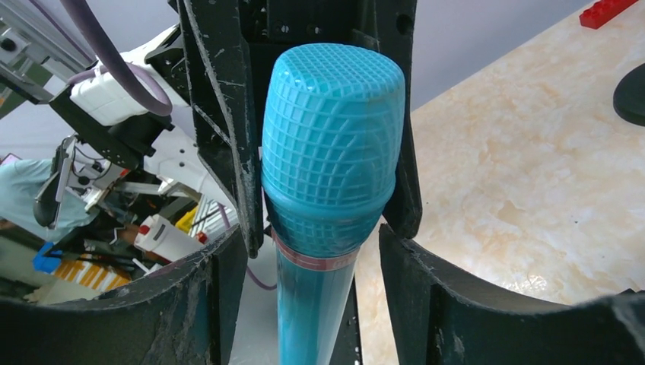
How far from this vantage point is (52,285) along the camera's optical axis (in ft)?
10.872

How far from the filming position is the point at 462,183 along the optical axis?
498mm

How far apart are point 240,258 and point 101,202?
3262mm

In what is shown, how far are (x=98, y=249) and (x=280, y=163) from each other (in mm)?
3272

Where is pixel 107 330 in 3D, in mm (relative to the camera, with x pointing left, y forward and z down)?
(33, 50, 22)

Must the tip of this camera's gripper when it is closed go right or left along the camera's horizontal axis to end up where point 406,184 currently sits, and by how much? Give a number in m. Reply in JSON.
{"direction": "right", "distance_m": 0.031}

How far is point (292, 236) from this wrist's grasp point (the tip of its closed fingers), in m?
0.044

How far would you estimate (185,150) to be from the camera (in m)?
0.450

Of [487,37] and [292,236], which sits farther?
[487,37]

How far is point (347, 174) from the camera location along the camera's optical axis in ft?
0.282

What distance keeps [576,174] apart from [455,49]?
1.168ft

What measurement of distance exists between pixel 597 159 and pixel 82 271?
3418 millimetres

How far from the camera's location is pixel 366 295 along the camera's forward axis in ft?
1.605

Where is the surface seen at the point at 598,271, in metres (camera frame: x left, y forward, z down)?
(-0.278, 0.327, 0.088)

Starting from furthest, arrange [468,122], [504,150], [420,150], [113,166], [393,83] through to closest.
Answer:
[113,166] → [420,150] → [468,122] → [504,150] → [393,83]

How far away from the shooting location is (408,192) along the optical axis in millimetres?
108

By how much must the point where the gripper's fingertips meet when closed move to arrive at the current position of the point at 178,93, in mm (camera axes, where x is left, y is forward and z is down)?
(123, 139, -100)

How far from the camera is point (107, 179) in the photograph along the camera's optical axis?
0.794m

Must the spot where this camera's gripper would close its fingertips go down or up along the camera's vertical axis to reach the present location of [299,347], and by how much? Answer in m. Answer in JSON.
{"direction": "down", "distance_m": 0.059}

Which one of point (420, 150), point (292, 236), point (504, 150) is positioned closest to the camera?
point (292, 236)

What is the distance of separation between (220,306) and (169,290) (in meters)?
0.033

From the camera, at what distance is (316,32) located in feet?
0.456

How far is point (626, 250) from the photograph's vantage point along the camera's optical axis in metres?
0.323

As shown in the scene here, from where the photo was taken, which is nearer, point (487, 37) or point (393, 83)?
point (393, 83)

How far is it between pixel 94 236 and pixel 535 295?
3174 millimetres

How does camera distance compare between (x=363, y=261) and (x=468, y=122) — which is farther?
(x=468, y=122)

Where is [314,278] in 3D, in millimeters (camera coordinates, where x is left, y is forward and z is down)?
(3, 120, 34)
